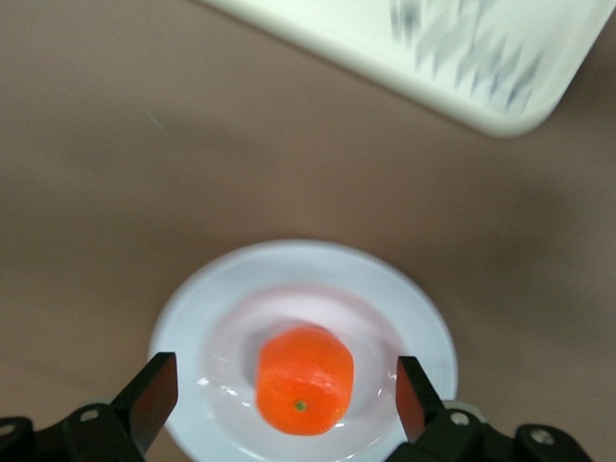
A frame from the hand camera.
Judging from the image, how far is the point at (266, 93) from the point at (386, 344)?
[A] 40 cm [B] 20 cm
[B] 20 cm
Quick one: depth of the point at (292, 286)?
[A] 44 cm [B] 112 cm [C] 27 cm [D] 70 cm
[C] 27 cm
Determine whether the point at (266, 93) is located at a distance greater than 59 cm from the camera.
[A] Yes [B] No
[B] No
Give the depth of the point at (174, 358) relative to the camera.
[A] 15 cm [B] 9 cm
[A] 15 cm
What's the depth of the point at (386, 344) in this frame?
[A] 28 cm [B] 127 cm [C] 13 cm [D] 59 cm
[A] 28 cm
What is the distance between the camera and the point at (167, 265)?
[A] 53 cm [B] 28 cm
[B] 28 cm
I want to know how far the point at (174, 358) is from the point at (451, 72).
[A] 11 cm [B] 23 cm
[B] 23 cm
